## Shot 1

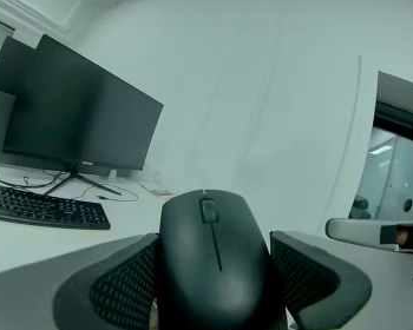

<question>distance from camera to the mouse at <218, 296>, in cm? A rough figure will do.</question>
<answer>~7 cm</answer>
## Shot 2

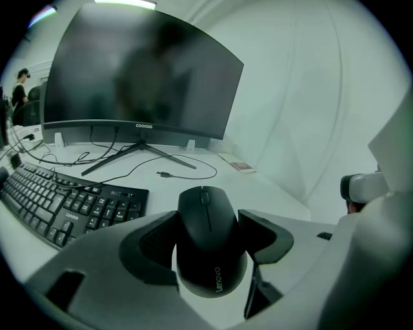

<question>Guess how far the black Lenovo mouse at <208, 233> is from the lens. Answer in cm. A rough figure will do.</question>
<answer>~9 cm</answer>
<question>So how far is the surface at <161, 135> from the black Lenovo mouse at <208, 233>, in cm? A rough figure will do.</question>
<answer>~38 cm</answer>
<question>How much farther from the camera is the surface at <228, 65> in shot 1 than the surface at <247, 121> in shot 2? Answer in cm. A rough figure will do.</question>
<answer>47 cm</answer>
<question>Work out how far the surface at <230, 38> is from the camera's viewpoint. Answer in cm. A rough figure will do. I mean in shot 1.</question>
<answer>~105 cm</answer>
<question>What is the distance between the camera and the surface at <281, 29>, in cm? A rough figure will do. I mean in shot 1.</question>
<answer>~90 cm</answer>
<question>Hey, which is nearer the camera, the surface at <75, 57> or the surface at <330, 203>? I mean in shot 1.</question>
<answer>the surface at <75, 57></answer>
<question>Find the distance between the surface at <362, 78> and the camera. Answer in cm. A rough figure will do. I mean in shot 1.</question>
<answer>~67 cm</answer>
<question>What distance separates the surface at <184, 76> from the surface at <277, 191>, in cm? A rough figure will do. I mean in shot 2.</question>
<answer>~54 cm</answer>
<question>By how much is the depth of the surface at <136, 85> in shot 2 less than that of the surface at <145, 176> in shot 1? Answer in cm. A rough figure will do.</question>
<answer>90 cm</answer>
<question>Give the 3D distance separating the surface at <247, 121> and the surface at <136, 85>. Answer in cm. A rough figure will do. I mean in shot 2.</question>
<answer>~59 cm</answer>
